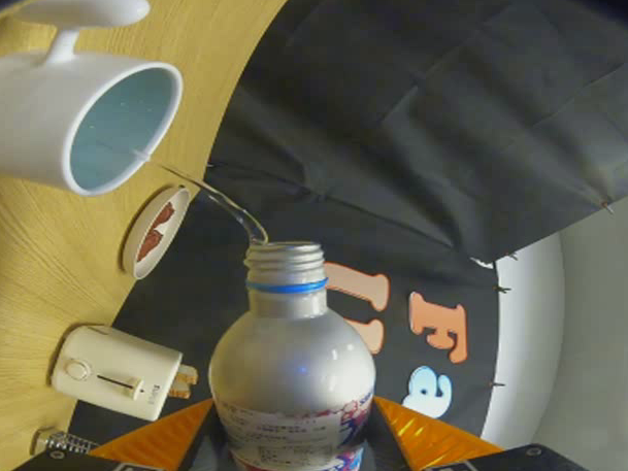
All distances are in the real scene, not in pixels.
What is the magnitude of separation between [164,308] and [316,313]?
731mm

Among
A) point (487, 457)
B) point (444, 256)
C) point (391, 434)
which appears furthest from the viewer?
point (444, 256)

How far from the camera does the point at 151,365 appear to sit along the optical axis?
38.0cm

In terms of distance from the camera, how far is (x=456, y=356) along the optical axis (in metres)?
0.945

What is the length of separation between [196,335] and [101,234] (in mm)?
463

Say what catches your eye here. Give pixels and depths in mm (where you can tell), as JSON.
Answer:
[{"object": "bottle", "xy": [294, 382], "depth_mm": 94}, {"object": "cup", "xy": [56, 120]}]

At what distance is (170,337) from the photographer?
700 mm

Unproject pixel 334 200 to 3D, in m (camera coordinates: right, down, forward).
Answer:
(0.062, -0.120, 0.995)

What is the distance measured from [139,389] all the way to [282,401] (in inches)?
15.02

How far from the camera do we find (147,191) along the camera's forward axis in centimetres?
45.3

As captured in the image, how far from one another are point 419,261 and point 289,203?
456mm

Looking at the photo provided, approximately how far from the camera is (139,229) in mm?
451

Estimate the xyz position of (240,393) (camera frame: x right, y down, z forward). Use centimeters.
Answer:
(-2.4, 5.9, 9.7)

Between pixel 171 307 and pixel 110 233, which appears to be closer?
pixel 110 233

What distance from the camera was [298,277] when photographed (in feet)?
0.348

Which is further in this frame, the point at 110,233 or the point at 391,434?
the point at 110,233

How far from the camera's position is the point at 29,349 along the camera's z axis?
0.240m

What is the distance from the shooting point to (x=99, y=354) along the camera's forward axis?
0.354 metres
